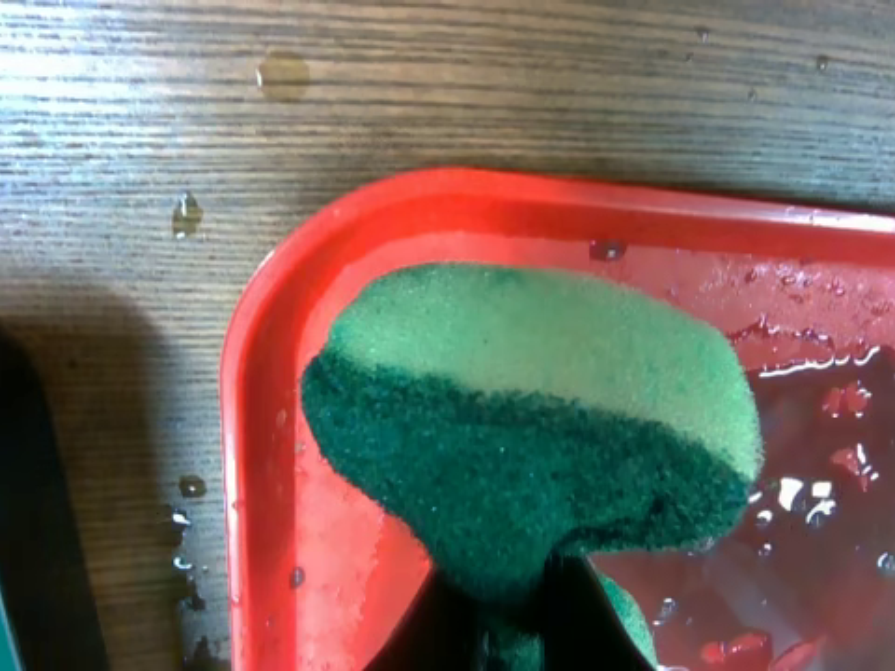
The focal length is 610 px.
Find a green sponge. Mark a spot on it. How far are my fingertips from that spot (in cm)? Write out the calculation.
Where the fingertips would meet: pixel (511, 551), depth ≈ 9.5 cm
Green sponge: pixel (534, 420), depth ≈ 6.8 cm
Ahead = object depth − fingertip depth = 6.8 − 9.5 = -2.7 cm
Right of the fingertips ≈ 0.3 cm
Down from the fingertips ≈ -2.4 cm
Straight-line distance = √(ahead² + right² + down²) = √((-2.7)² + 0.3² + (-2.4)²) = 3.6 cm
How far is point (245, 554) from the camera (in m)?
0.144
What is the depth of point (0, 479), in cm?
10.3
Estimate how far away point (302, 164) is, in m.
0.126
